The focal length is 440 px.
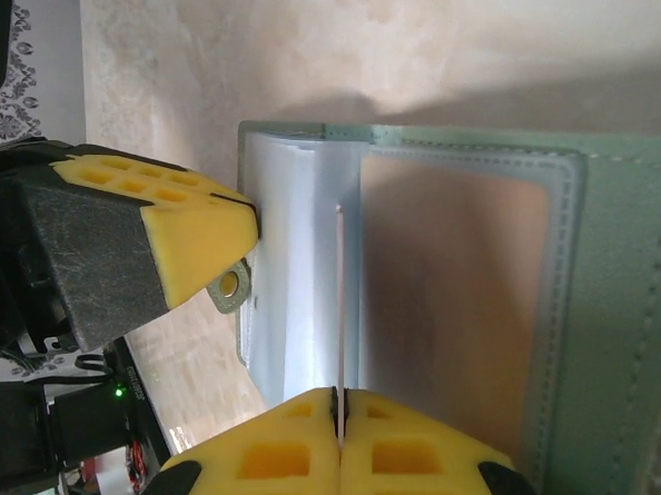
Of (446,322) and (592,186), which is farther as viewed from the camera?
(446,322)

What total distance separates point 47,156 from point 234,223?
0.06m

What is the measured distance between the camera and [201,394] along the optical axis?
267mm

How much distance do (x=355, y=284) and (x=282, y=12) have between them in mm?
95

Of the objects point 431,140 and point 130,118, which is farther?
point 130,118

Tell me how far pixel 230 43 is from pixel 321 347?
0.13 metres

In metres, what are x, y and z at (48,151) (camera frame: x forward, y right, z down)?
(0.145, -0.093, -0.032)

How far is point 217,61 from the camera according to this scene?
190mm

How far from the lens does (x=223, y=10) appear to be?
0.592 feet

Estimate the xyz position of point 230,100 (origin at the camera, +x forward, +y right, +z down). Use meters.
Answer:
(0.184, -0.042, -0.062)

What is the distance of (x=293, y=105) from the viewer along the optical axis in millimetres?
147

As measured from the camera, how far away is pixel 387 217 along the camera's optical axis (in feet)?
0.37

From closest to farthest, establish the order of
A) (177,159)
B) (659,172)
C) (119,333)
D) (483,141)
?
(659,172) → (483,141) → (119,333) → (177,159)

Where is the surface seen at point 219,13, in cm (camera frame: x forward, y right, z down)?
(18.4, -4.6, -9.8)

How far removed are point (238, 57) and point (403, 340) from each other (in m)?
0.13

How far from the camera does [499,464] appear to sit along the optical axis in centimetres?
6.2

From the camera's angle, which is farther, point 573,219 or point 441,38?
point 441,38

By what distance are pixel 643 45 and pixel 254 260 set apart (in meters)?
0.13

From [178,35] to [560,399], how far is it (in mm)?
233

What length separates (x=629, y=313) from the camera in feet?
0.23

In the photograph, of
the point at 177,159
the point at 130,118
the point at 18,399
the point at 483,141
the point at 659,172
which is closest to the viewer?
the point at 659,172

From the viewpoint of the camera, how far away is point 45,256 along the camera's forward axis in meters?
0.13

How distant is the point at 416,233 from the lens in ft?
0.35
